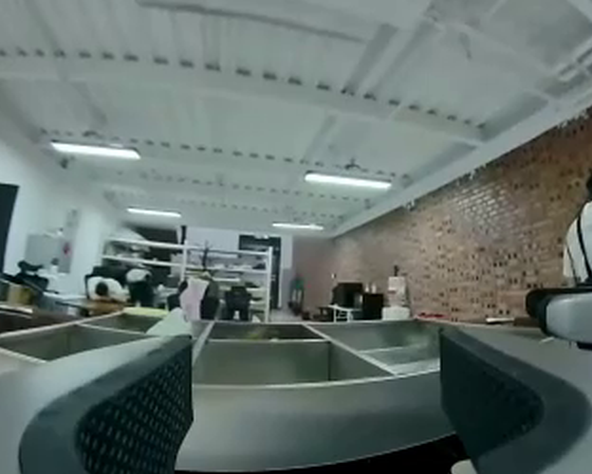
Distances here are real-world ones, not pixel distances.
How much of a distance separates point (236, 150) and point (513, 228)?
3572 mm

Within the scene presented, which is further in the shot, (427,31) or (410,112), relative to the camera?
(410,112)

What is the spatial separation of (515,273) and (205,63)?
139.78 inches

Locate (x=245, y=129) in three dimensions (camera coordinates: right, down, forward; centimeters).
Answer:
(-62.8, -129.2, 330.3)

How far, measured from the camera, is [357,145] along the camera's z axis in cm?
351.5

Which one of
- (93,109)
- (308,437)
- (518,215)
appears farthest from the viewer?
(93,109)

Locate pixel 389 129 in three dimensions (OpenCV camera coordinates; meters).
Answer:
(1.095, -1.242, 3.065)

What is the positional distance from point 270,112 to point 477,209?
2652 mm

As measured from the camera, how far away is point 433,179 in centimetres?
382.3

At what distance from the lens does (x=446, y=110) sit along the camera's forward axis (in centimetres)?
261.6

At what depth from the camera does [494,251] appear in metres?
2.717

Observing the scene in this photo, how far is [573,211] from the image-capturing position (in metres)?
1.803

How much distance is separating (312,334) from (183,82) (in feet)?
8.006

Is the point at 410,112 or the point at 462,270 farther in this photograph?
the point at 462,270

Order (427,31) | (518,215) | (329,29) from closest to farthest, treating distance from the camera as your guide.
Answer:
(329,29) → (427,31) → (518,215)

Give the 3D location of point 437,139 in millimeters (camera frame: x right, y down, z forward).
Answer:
(1773, -1197, 3182)

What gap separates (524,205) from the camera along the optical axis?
2.339 m

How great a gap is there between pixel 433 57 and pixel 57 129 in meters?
4.728

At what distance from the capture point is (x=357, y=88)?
239.1 cm

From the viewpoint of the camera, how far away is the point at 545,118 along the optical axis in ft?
6.581

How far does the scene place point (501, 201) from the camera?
8.638 feet

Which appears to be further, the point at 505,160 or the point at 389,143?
the point at 389,143

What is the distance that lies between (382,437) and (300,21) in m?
1.839
